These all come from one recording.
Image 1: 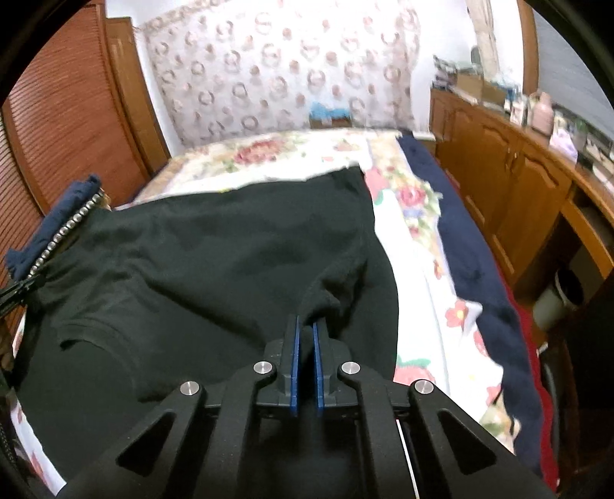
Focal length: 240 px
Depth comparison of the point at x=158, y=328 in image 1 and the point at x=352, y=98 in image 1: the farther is the point at x=352, y=98 in image 1.
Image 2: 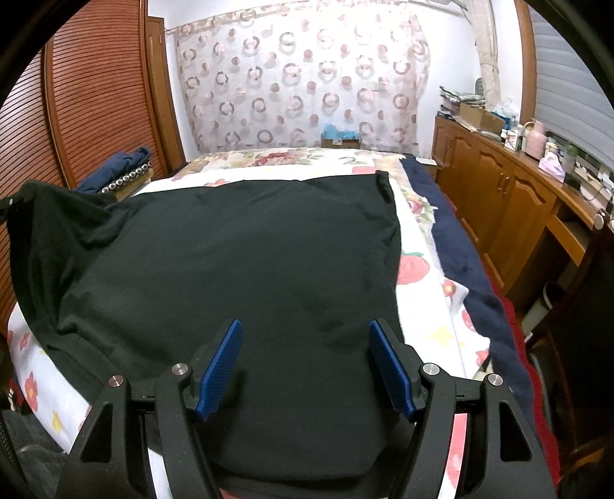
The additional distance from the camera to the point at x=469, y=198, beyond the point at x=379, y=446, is 4 ft.
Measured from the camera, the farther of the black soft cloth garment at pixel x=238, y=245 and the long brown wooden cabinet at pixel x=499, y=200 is the long brown wooden cabinet.
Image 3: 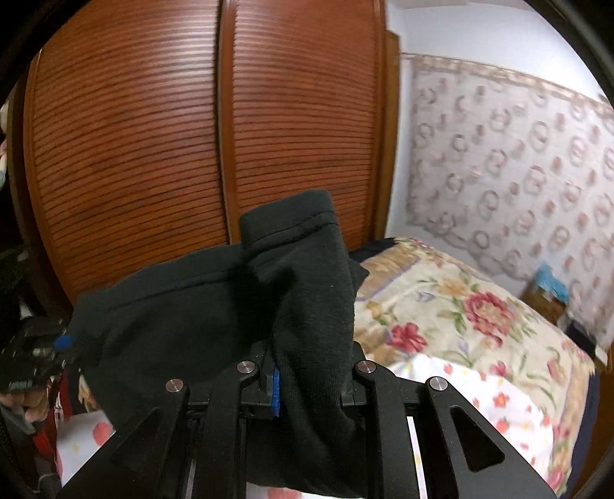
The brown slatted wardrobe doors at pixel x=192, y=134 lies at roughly 2 ft from the camera.
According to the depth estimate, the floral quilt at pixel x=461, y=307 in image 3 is 3 ft from the camera.
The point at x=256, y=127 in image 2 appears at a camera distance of 7 ft.
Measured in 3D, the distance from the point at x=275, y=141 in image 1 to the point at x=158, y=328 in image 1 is 4 ft.
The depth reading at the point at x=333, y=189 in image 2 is 1 ft.
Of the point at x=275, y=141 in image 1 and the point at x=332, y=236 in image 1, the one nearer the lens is the point at x=332, y=236 in image 1.
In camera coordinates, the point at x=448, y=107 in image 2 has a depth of 5 ft.
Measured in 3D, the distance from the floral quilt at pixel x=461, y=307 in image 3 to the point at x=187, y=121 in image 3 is 4 ft.
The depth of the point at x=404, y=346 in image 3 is 2 ft.
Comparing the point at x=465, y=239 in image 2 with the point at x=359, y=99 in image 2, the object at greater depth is the point at x=359, y=99 in image 2.
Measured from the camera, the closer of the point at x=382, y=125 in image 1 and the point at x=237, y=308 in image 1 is the point at x=237, y=308 in image 1.
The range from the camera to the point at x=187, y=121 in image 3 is 2 ft.
